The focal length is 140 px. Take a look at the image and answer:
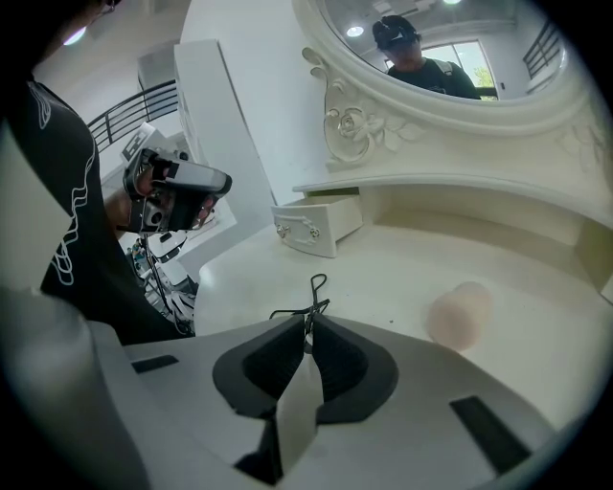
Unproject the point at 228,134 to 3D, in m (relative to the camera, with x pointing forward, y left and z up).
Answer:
(0.566, 0.389, 0.549)

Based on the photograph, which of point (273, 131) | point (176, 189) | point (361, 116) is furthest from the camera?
point (273, 131)

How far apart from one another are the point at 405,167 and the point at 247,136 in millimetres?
764

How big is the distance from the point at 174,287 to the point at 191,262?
148.9 centimetres

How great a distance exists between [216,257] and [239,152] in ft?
1.905

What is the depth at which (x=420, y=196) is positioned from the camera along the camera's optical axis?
0.743 feet

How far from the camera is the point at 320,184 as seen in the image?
240mm

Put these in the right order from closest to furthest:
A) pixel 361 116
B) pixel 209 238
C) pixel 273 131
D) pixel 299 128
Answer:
pixel 361 116
pixel 299 128
pixel 273 131
pixel 209 238

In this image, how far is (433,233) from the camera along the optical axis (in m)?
0.175

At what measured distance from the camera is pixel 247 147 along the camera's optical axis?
2.104ft

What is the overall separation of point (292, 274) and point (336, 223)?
9.8 centimetres

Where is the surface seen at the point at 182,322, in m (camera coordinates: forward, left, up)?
(0.988, 1.141, -0.722)

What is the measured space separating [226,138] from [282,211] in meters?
0.672

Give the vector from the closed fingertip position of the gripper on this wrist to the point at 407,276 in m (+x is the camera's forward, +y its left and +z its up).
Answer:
(0.031, -0.117, 0.019)

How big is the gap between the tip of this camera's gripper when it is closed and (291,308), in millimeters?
47

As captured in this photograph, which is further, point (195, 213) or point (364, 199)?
point (364, 199)

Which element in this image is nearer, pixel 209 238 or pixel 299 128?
pixel 299 128

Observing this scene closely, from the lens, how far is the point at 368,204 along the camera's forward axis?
0.237 m

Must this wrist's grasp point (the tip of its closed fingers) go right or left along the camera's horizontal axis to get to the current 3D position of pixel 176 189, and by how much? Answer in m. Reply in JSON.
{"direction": "left", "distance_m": 0.153}

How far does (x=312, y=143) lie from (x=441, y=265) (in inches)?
17.98

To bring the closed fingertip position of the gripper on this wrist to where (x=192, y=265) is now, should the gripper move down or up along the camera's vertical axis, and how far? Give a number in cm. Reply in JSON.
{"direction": "down", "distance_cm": 5.4}

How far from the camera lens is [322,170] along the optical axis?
0.432 metres

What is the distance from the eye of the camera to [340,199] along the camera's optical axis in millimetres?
256

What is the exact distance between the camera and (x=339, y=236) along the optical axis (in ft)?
0.731

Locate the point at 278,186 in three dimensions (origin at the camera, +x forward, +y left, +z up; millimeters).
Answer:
(702, 145, 299)

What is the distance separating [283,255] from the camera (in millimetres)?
258

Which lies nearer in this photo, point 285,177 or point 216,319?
point 216,319
